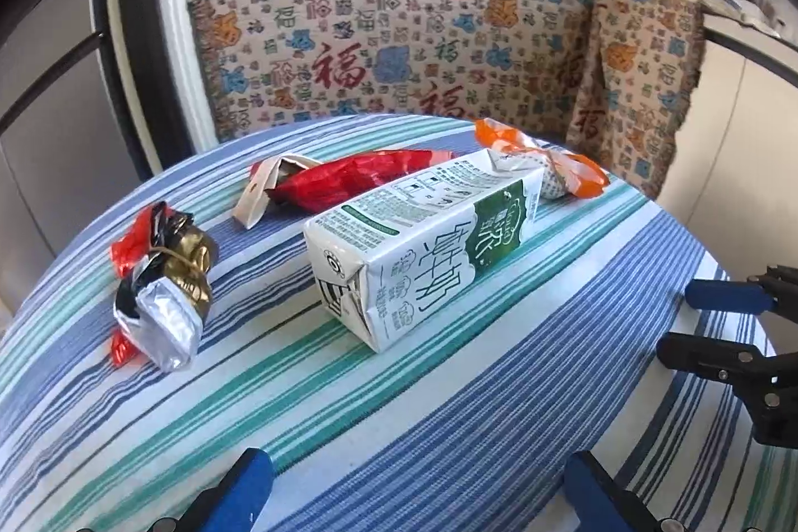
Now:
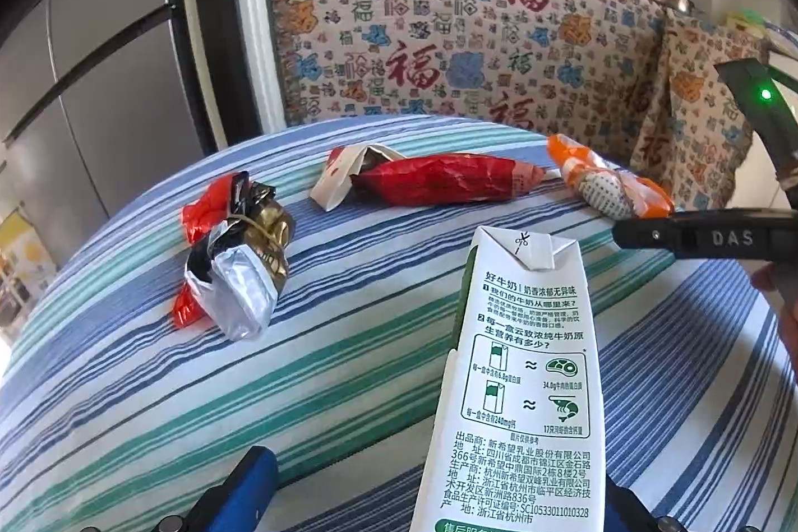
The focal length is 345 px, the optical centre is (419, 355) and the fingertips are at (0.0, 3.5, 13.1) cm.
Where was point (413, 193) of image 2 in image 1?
[330, 198]
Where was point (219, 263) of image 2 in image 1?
[142, 299]
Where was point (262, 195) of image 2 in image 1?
[180, 223]
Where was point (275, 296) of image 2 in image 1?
[199, 323]
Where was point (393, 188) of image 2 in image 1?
[309, 196]
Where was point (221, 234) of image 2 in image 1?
[143, 269]
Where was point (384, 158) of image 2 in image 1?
[299, 167]
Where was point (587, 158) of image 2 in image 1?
[515, 139]
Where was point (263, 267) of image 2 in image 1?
[184, 297]
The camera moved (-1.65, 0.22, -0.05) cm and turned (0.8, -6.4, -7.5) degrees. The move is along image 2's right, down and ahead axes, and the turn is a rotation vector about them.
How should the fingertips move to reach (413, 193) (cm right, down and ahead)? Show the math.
Same point in image 1: (330, 198)
Lens distortion: too large to triangulate
Depth by eye ≈ 19.6 cm
Right of the camera ≈ -0.4 cm
Down from the camera ≈ -10.0 cm
From the fingertips = (right, down, depth) - fingertips = (-0.4, -10.0, 19.6) - (0.0, 3.5, 13.1) = (-0.4, -13.5, 6.5) cm
Between the fingers? no
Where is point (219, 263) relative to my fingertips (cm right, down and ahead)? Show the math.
Same point in image 1: (142, 299)
Lens distortion: too large to triangulate
Depth by eye ≈ 12.4 cm
Right of the camera ≈ -8.4 cm
Down from the camera ≈ -3.9 cm
From the fingertips = (right, down, depth) - fingertips = (-8.4, -3.9, 12.4) - (0.0, 3.5, 13.1) = (-8.4, -7.4, -0.7) cm
Between the fingers? no
